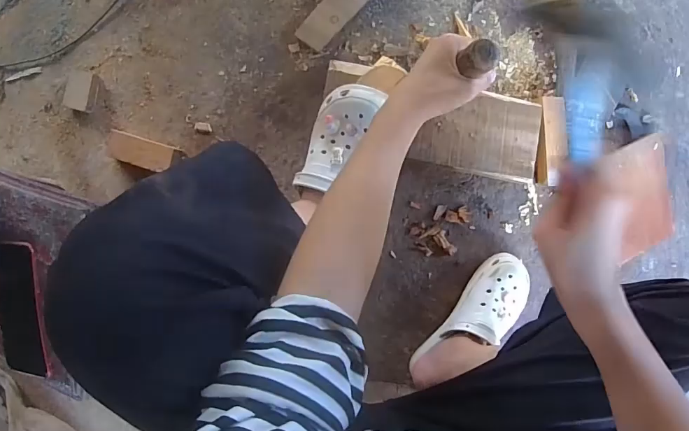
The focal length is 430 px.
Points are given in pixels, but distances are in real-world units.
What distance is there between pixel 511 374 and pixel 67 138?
801mm

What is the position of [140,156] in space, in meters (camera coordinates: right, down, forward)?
(-0.326, -0.087, 0.624)

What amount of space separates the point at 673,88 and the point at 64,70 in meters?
1.22

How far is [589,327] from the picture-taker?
280 millimetres

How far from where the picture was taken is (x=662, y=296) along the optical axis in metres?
0.35

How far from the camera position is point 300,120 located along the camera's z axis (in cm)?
66.6

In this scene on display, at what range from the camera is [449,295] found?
0.68m

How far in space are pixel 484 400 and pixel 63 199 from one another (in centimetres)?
51.1

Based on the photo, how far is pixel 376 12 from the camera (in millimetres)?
655

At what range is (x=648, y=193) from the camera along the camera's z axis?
0.66 meters

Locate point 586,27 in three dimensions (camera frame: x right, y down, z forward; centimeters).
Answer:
(44.4, -35.2, 65.6)

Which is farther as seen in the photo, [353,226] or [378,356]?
[378,356]

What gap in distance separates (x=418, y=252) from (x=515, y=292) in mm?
169

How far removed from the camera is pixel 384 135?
374 mm

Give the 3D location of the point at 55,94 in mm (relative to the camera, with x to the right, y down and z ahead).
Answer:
(-561, -211, 660)

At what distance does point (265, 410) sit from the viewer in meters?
0.23

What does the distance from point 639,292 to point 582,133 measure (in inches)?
15.73

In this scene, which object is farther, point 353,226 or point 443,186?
point 443,186

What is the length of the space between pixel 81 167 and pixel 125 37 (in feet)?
0.79

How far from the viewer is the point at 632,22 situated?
0.66 m
